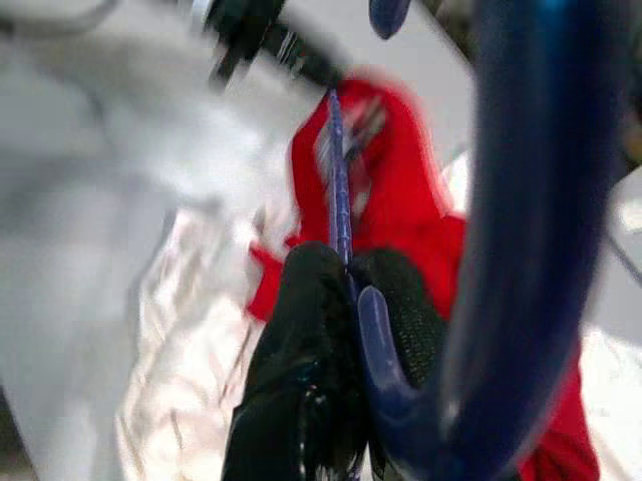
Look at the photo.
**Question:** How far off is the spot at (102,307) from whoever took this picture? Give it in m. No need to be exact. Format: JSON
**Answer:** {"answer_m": 0.26}

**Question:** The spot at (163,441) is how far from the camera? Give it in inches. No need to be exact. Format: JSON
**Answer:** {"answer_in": 8}

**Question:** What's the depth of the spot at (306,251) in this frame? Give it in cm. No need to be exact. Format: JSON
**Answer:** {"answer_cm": 9}

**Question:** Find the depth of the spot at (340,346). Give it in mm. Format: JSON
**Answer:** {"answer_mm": 62}

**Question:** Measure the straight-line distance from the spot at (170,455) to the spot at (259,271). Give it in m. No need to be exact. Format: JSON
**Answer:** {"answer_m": 0.13}

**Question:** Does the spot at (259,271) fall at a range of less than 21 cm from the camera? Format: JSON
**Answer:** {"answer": false}

